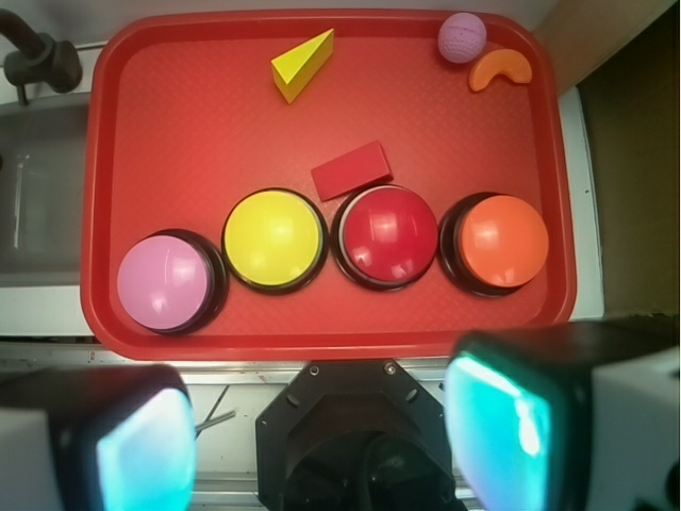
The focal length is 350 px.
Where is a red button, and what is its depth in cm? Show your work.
Pixel: (388, 233)
Edges: (387, 185), (387, 289)
Size in the image = 289 - 185 = 104 px
Physical size ≈ 8.0 cm
Depth = focal length × physical size / size in the image = 350 × 8.0 / 104 = 26.9 cm
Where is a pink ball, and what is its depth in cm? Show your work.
Pixel: (463, 36)
Edges: (437, 38), (486, 38)
Size in the image = 486 - 437 = 49 px
Physical size ≈ 4.1 cm
Depth = focal length × physical size / size in the image = 350 × 4.1 / 49 = 29.3 cm
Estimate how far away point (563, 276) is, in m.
0.288
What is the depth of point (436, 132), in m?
0.306
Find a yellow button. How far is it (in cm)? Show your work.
Pixel: (273, 240)
Edges: (237, 277), (311, 203)
Size in the image = √((311 - 237)² + (277 - 203)²) = 105 px
Physical size ≈ 7.9 cm
Depth = focal length × physical size / size in the image = 350 × 7.9 / 105 = 26.3 cm
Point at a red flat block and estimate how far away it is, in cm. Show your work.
Pixel: (351, 171)
Edges: (314, 183), (387, 159)
Size in the image = √((387 - 314)² + (183 - 159)²) = 77 px
Physical size ≈ 6.3 cm
Depth = focal length × physical size / size in the image = 350 × 6.3 / 77 = 28.6 cm
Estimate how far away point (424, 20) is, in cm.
29.7
